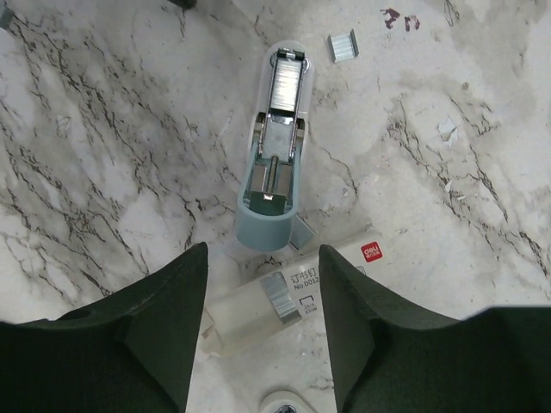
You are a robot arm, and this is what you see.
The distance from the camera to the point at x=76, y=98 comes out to 7.0 in.
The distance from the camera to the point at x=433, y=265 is 7.5 in.
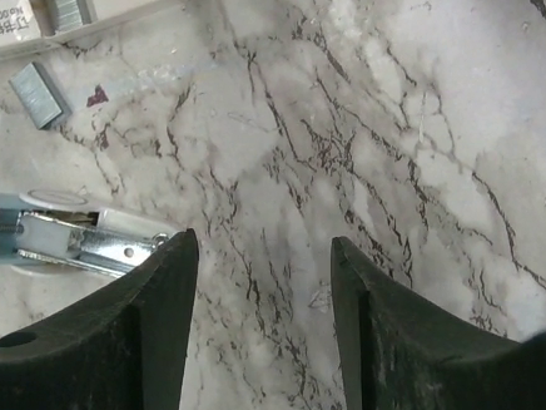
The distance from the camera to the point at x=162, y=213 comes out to 7.5 in.
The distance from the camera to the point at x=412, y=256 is 7.0 in.
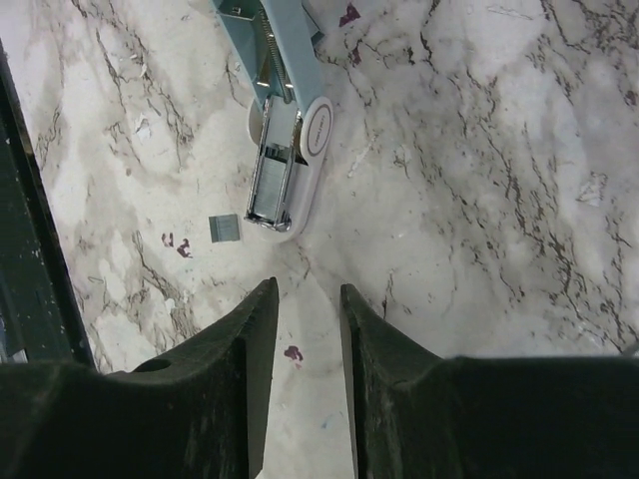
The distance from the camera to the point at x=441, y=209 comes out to 6.2 in.
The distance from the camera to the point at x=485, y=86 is 5.8 in.
